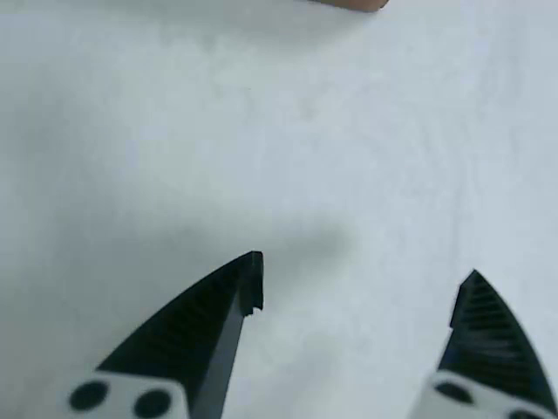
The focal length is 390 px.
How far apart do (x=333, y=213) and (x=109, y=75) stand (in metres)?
0.114

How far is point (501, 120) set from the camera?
0.186 m

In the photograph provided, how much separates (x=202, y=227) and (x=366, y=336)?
7.8 cm

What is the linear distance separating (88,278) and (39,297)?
1.8cm

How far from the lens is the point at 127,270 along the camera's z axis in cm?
15.2

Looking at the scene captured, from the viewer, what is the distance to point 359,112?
0.589 feet

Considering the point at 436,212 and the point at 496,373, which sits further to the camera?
the point at 436,212

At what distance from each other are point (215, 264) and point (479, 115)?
13.9 centimetres

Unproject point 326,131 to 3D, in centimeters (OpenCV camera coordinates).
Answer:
(1.8, -3.5, 17.5)

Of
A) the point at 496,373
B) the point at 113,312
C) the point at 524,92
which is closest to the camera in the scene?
the point at 496,373

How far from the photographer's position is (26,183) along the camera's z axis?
0.156 metres

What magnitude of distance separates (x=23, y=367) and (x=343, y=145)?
15.1 centimetres

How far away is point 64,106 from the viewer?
16.6 centimetres

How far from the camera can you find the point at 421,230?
0.551 feet

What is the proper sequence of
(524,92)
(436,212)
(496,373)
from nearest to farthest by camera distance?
(496,373) → (436,212) → (524,92)

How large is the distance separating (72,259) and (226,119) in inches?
3.28

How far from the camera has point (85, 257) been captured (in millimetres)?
152

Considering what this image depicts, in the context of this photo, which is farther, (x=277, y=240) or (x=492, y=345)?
(x=277, y=240)

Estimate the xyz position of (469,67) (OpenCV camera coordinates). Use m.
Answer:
(0.089, -0.069, 0.192)

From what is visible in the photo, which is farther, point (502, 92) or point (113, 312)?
point (502, 92)

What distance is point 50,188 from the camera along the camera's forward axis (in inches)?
6.17

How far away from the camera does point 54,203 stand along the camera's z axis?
15.5 centimetres

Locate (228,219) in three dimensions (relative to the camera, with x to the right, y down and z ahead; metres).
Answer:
(-0.024, 0.004, 0.161)
